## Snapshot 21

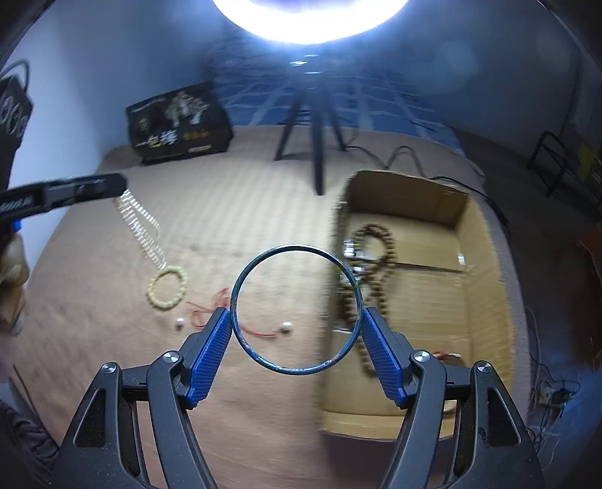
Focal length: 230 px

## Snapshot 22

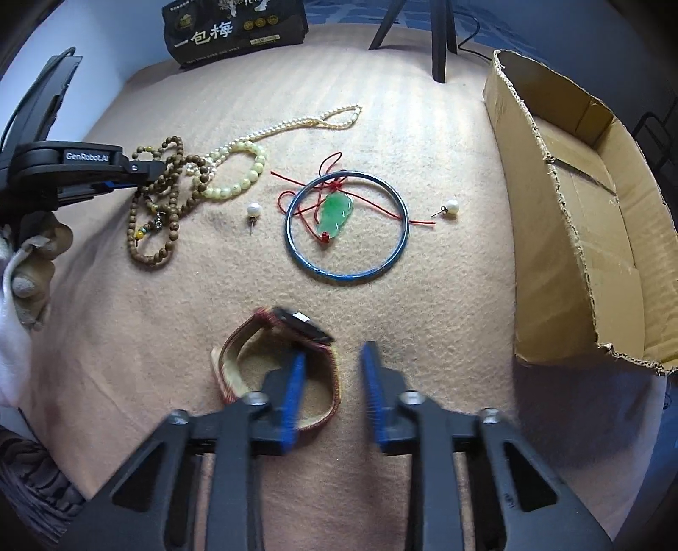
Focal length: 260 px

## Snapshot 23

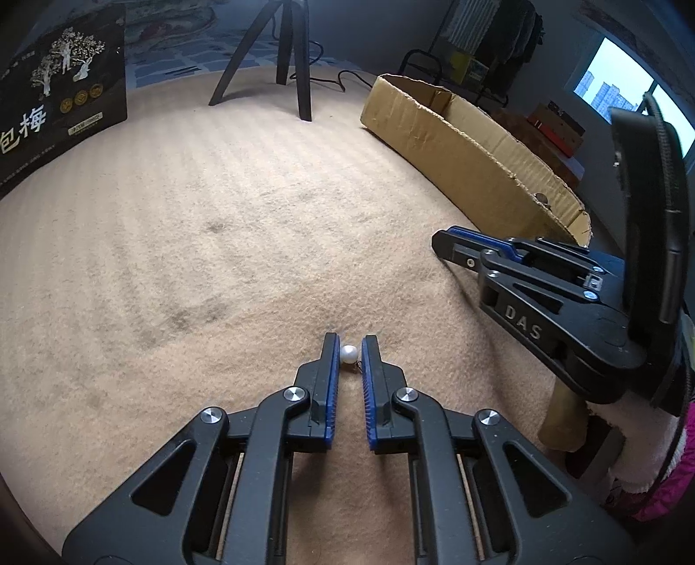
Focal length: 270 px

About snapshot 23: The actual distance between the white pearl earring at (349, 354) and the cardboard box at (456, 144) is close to 18 cm.
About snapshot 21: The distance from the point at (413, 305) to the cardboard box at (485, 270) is 9 cm.
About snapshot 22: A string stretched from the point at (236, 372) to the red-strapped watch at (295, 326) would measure 4 cm.
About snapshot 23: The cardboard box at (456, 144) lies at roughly 18 cm from the camera.
